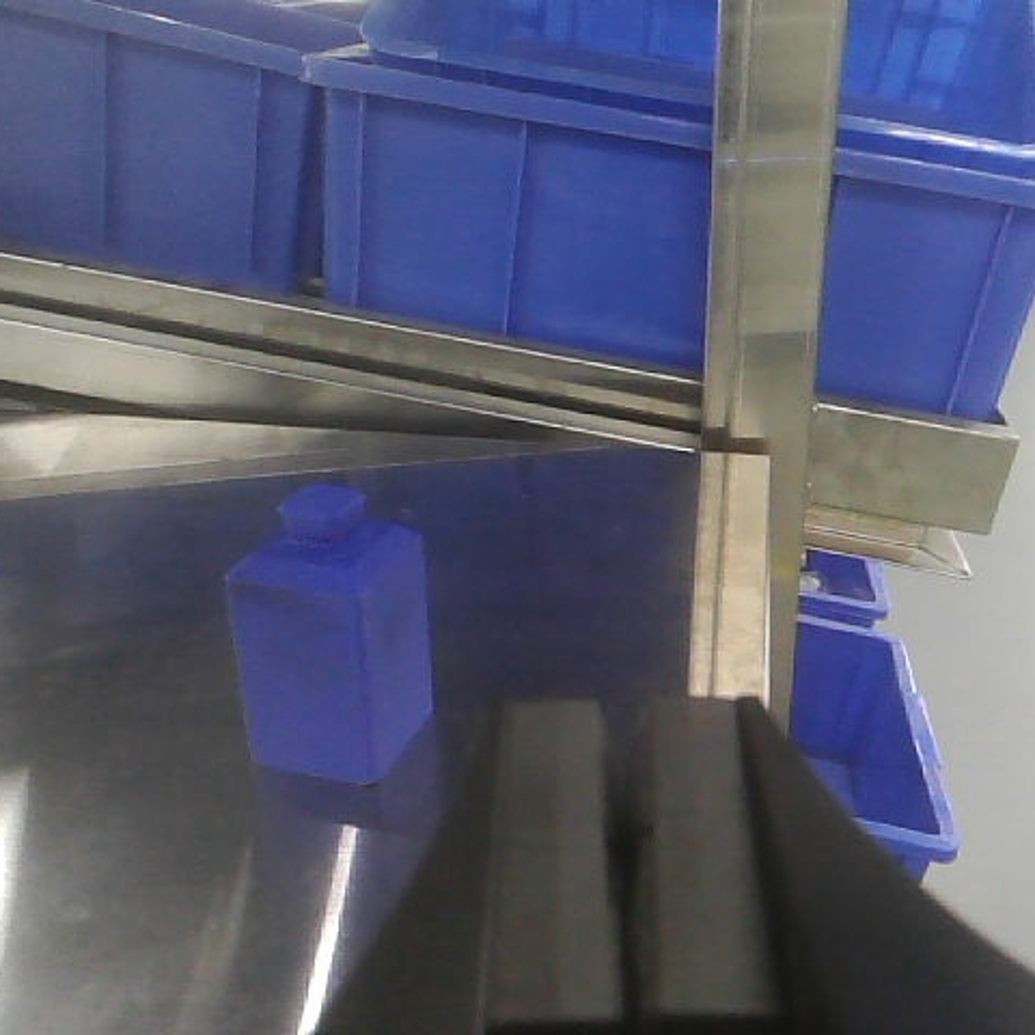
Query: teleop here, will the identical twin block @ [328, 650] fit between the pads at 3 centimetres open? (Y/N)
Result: N
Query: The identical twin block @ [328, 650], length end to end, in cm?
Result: 9.5 centimetres
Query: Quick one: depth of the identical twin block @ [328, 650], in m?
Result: 0.320 metres
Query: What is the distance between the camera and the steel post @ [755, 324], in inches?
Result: 23.2 inches
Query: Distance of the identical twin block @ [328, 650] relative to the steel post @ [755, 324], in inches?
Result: 13.5 inches
